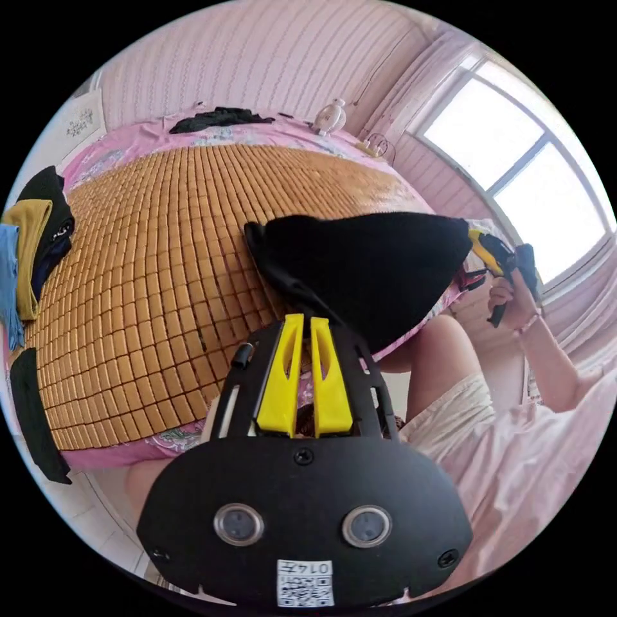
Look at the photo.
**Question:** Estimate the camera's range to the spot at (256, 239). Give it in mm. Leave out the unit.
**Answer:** 349

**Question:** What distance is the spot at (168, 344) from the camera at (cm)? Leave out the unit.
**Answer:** 23.9

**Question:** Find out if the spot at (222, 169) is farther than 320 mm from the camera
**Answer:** yep

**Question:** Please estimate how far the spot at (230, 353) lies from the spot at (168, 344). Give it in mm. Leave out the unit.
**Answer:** 108

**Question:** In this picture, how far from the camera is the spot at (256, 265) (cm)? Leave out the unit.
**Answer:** 34.7

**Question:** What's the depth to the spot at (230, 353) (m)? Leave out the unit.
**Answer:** 0.273

